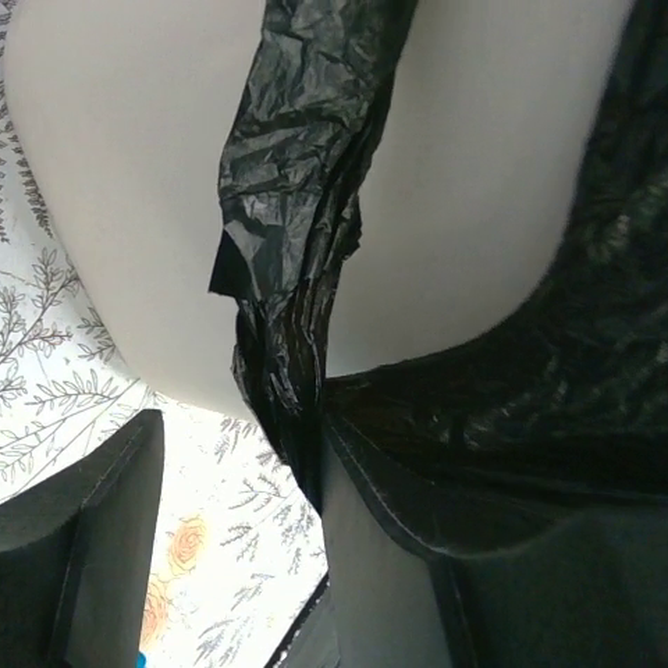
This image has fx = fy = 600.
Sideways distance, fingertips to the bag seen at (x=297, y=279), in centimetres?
Right by 1.1 cm
